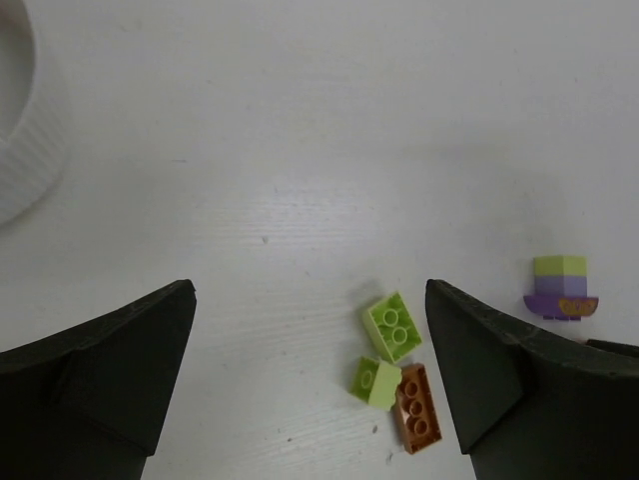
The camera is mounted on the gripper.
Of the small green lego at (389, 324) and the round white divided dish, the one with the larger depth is the small green lego.
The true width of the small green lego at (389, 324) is 35 mm.
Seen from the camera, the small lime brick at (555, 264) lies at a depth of 368 mm.
